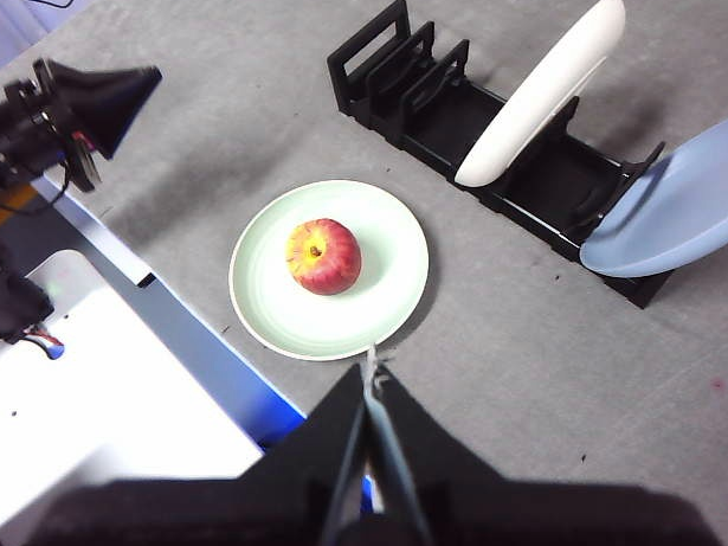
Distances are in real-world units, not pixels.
The distance of the spot at pixel (x=89, y=380) from the spot at pixel (x=581, y=283) is about 482 mm.
Taking depth into account, the spot at pixel (x=517, y=422) and the spot at pixel (x=261, y=153) are 404 mm apart.
Of the spot at pixel (x=476, y=39) and the spot at pixel (x=89, y=380), the more remote from the camera is the spot at pixel (x=476, y=39).
The spot at pixel (x=581, y=283) appears at a camera distance of 504 mm.
The distance between the lens and the spot at pixel (x=517, y=422) is 457 mm.
